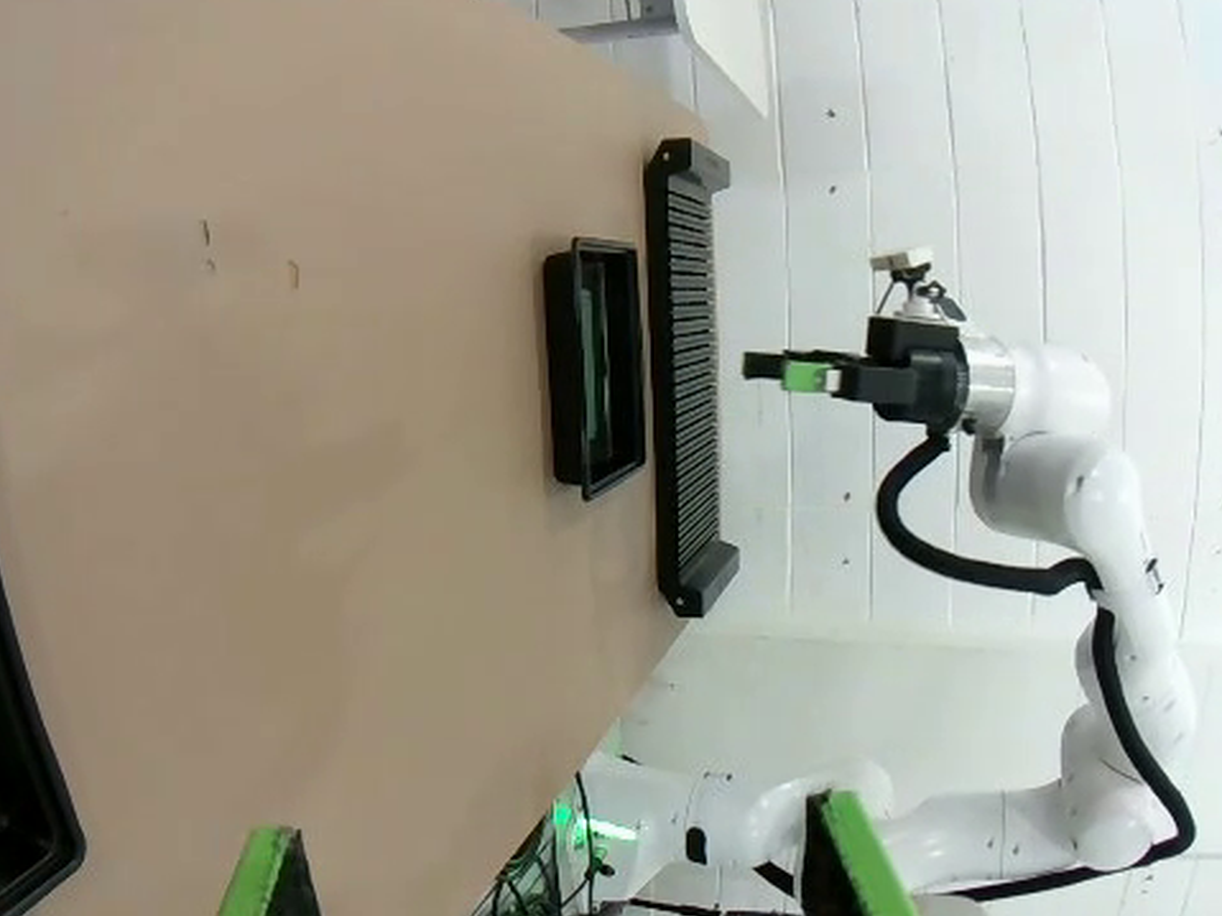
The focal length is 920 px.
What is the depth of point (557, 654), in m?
0.694
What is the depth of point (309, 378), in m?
0.401
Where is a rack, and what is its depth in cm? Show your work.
Position in the image: (682, 384)
Opposite edges: (685, 138), (697, 615)
Span in the image = sqrt((697 - 685)^2 + (615 - 138)^2) = 477 px
Real span ≈ 47.5 cm
Distance from the camera = focal length * real span / span in the image = 920 * 47.5 / 477 = 91.6 cm
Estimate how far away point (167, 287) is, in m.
0.314
